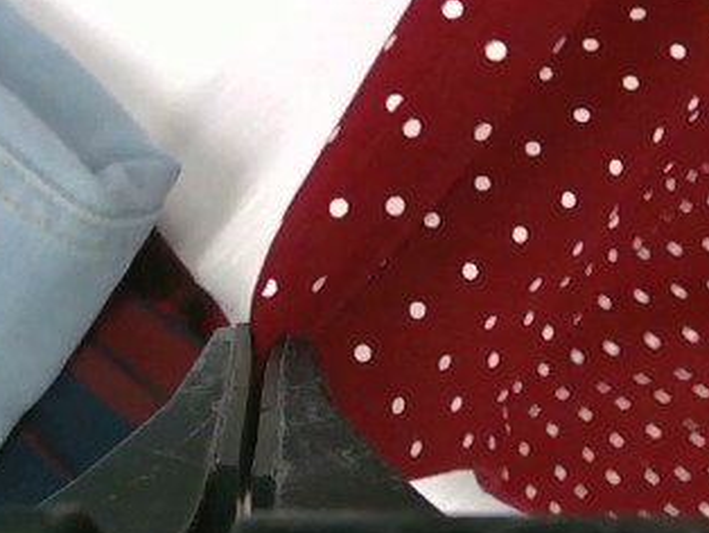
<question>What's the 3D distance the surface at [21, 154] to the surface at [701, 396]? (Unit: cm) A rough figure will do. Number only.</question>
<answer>20</answer>
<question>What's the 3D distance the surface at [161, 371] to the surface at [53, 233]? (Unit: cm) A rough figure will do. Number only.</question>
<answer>6</answer>
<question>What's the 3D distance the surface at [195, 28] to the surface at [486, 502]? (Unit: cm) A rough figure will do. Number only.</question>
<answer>19</answer>
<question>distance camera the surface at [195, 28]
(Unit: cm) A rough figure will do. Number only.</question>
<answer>31</answer>
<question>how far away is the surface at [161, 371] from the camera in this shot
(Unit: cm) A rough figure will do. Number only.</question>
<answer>26</answer>
